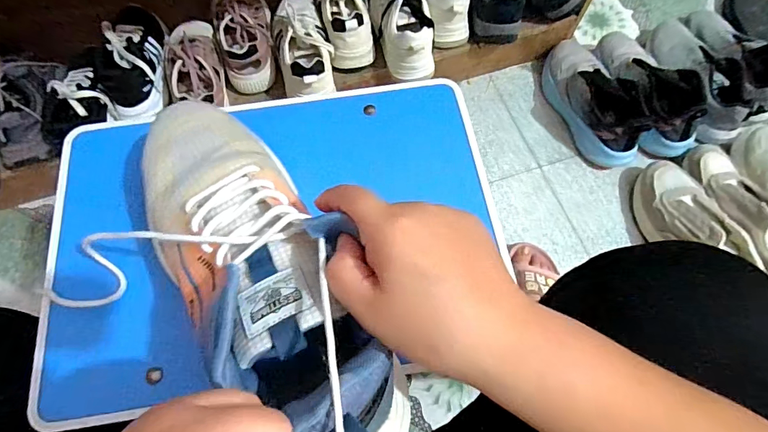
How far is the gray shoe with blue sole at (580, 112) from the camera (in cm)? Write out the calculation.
Endpoints: (544, 61), (636, 156)
Real span ≈ 26.1 cm
Span in the image = √((636 − 544)² + (156 − 61)²) = 132 px
Focal length ≈ 430 px
Depth = focal length × real span / span in the image = 430 × 26.1 / 132 = 85.0 cm
